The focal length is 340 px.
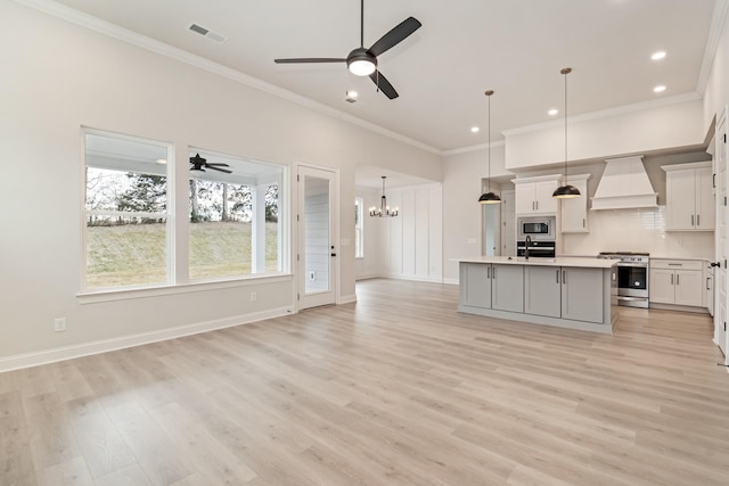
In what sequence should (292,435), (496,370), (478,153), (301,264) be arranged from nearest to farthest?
(292,435), (496,370), (301,264), (478,153)

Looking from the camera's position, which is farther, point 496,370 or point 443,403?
point 496,370

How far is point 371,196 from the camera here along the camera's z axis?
10.8 metres

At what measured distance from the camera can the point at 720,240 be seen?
3.94 metres

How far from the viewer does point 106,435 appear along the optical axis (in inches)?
87.0

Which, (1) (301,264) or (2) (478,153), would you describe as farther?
(2) (478,153)

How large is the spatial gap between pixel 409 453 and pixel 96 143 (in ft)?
14.8

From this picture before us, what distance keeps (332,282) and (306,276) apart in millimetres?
614

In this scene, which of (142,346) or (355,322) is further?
(355,322)

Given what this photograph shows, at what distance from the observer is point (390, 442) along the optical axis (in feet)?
7.00

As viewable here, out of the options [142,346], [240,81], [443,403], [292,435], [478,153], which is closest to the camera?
[292,435]

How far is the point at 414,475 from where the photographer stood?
183 cm

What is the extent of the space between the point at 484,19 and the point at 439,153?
5.74 meters

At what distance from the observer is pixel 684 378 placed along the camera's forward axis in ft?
10.1

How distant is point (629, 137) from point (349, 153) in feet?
16.8

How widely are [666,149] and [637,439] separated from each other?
5970 millimetres

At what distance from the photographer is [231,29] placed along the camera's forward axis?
393 cm

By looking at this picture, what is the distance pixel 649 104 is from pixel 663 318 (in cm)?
365

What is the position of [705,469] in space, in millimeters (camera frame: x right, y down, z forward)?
(1847, 1227, 1858)

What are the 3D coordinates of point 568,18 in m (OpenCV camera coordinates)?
(2.22, -2.43, 3.72)

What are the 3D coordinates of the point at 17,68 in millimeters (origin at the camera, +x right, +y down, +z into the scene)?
(-3374, -1695, 3340)

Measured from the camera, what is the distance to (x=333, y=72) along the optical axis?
4930mm

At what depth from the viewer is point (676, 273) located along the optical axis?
5863mm
